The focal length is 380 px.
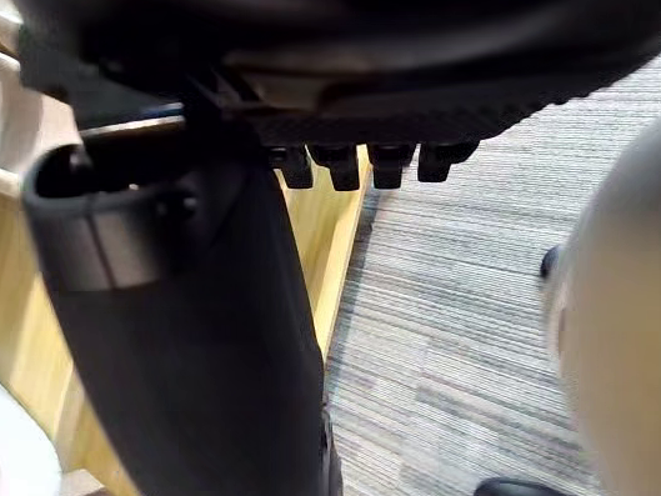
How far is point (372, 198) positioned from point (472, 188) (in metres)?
0.173

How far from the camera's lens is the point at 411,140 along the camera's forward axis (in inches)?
2.70

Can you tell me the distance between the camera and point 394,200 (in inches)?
25.61

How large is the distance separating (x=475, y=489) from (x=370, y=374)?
0.704 feet

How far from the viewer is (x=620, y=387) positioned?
0.152m

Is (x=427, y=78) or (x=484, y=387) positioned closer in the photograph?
(x=427, y=78)

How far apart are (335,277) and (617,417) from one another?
0.442 m

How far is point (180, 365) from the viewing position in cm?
4.9

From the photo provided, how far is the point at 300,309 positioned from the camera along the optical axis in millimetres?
64

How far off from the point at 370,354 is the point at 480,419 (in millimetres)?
190

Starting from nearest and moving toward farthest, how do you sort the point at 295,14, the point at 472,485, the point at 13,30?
1. the point at 295,14
2. the point at 13,30
3. the point at 472,485

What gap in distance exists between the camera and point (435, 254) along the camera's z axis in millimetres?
603

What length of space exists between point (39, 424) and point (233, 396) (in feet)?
1.000

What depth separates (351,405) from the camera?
644mm

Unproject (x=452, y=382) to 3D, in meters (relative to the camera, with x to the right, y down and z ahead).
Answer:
(0.186, 0.204, 0.566)

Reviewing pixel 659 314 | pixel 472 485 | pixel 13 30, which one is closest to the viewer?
pixel 659 314

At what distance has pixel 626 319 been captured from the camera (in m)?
0.148

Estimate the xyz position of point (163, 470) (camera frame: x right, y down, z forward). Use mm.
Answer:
(-23, 30, 53)

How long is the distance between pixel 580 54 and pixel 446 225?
57.5 centimetres

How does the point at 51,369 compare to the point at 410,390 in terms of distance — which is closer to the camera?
the point at 51,369

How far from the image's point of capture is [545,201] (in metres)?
0.530

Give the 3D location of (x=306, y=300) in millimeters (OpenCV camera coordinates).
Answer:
(-4, 10, 70)

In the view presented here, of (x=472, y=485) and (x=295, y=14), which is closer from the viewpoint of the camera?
(x=295, y=14)
